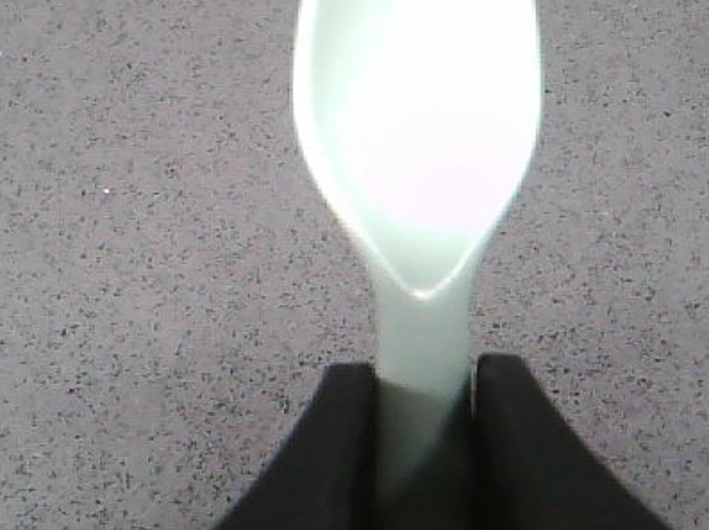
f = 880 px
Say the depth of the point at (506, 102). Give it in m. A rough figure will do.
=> 0.12 m.
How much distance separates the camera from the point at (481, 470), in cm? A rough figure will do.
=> 11 cm.
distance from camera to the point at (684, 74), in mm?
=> 468 mm.
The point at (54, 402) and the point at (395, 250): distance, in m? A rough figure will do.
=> 0.34 m.
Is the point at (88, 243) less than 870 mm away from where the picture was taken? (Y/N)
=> Y.
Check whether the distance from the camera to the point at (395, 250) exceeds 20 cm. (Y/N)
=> N.
